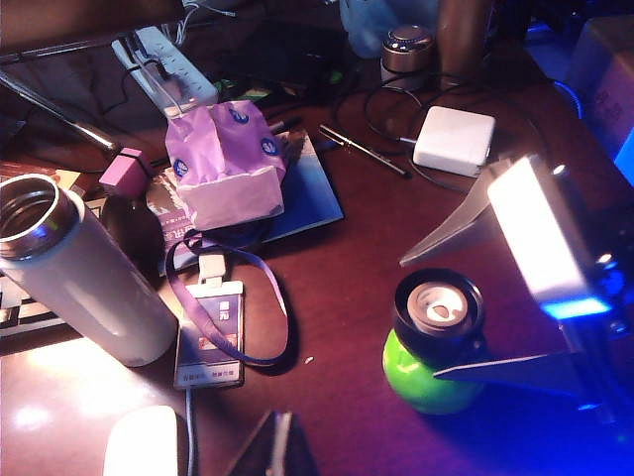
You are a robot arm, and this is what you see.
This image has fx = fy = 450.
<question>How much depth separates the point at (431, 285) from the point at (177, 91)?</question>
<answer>I'd say 27.6 cm.</answer>
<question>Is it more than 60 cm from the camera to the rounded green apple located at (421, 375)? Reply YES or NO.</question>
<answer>NO</answer>
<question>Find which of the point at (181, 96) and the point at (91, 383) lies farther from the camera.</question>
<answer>I think the point at (181, 96).</answer>
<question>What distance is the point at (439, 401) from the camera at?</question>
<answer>Roughly 33.1 cm.</answer>
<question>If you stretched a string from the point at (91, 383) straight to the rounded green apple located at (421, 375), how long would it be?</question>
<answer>Best guess: 30.2 cm.</answer>
